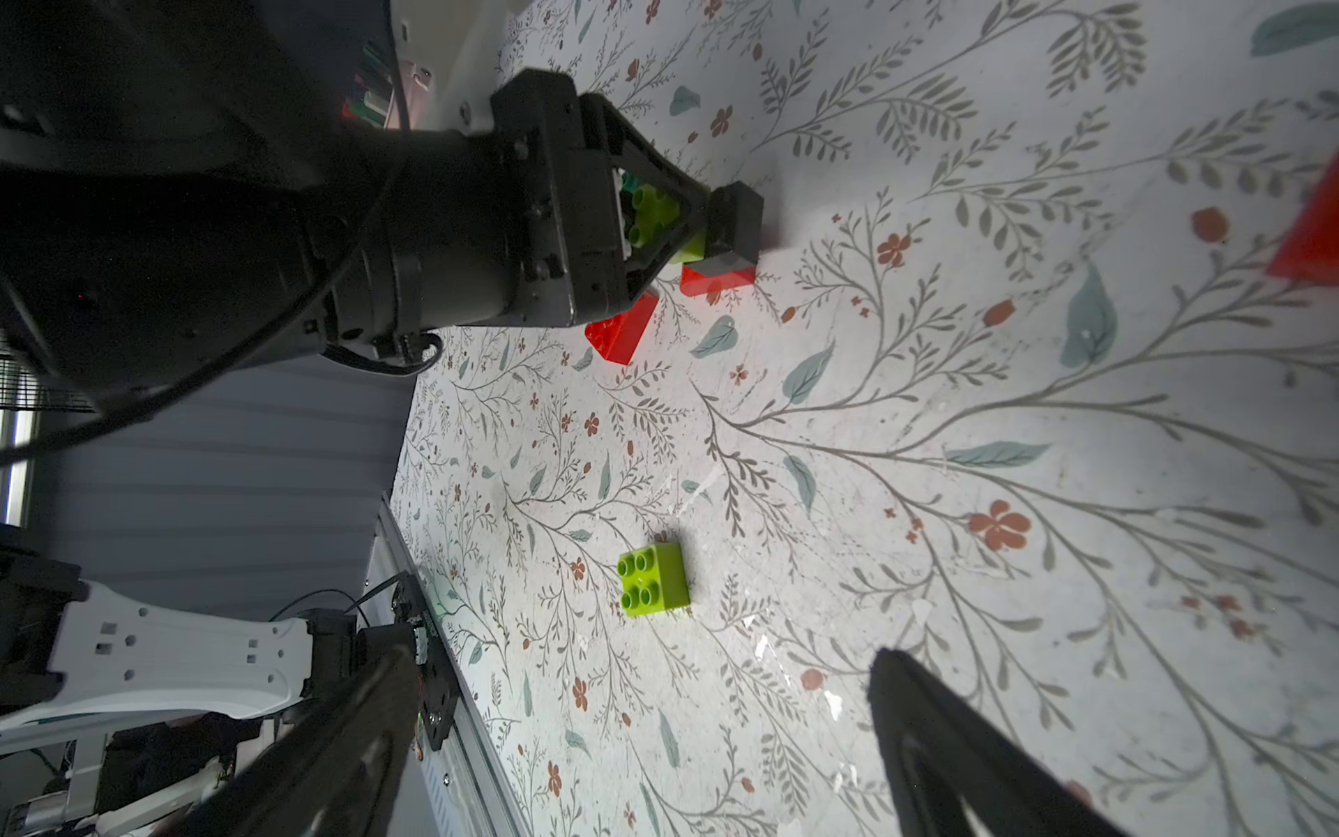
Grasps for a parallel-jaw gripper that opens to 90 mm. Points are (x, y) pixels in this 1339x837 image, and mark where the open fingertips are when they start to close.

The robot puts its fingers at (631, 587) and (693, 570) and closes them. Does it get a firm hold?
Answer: Yes

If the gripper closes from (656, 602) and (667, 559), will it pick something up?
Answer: No

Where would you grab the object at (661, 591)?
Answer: [[645, 640], [679, 518]]

